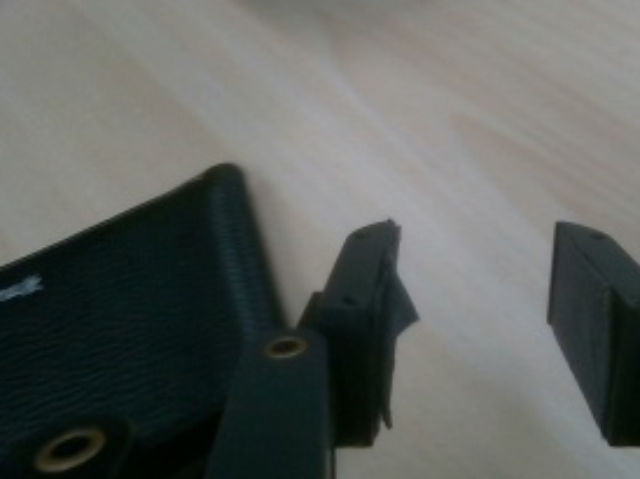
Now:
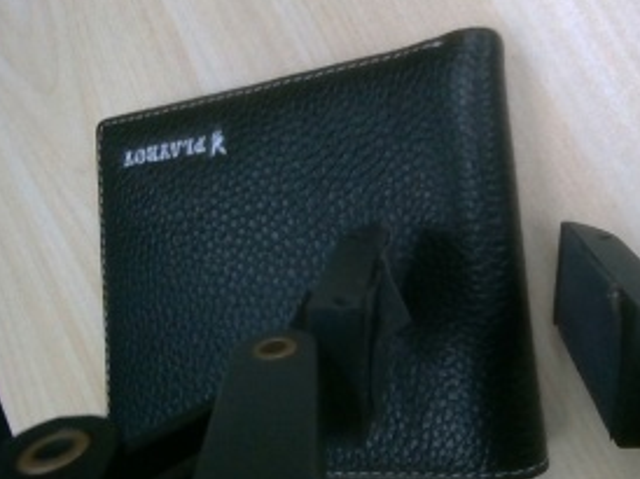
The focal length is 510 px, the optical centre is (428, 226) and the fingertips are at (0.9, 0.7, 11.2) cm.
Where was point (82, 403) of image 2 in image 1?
out of view
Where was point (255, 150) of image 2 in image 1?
[66, 279]
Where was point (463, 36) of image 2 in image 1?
[215, 169]
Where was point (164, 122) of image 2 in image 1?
out of view
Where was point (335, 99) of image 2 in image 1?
[125, 227]
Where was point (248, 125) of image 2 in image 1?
[60, 263]
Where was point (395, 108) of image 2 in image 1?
[173, 225]
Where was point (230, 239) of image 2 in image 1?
[38, 355]
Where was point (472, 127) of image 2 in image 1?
[233, 227]
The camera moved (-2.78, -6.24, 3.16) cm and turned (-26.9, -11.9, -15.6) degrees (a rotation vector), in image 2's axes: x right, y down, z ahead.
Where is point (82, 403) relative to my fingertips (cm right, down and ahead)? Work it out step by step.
In image 1: out of view, so can't triangulate
Depth ≈ 15.3 cm
Right of the camera = (x − centre x) × depth ÷ focal length = (82 − 428) × 15.3 ÷ 510 = -10.4 cm
Down from the camera = (y − centre y) × depth ÷ focal length = (403 − 226) × 15.3 ÷ 510 = 5.3 cm
Offset = (right, down, depth) − fingertips = (-10.4, 5.3, 15.3) − (0.9, 0.7, 11.2) = (-11.3, 4.6, 4.1) cm
Between the fingers? no
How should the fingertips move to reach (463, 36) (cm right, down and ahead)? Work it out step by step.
In image 1: (215, 169)
Lens distortion: small
Corrected for the turn = (215, 169) rotated by (26.9, 11.9, 15.6) degrees = (363, -146)
Parallax in y = -146 − 36 = -182 px
Pixels from centre = -146 − 226 = -372 px
Depth = (focal length × move down − pixels from centre × move ahead) ÷ parallax = (510 × (-6.24) − (-372) × 3.16) ÷ (-182) = (-3182.4 − (-1175.52)) ÷ (-182) = -2006.88 ÷ (-182) = 11.0 cm
Right of the camera = (x − centre x) × depth ÷ focal length = (463 − 428) × 11.0 ÷ 510 = 0.8 cm
Down from the camera = (y − centre y) × depth ÷ focal length = (36 − 226) × 11.0 ÷ 510 = -4.1 cm
Offset = (right, down, depth) − fingertips = (0.8, -4.1, 11.0) − (0.9, 0.7, 11.2) = (-0.1, -4.8, -0.2) cm
Between the fingers? no
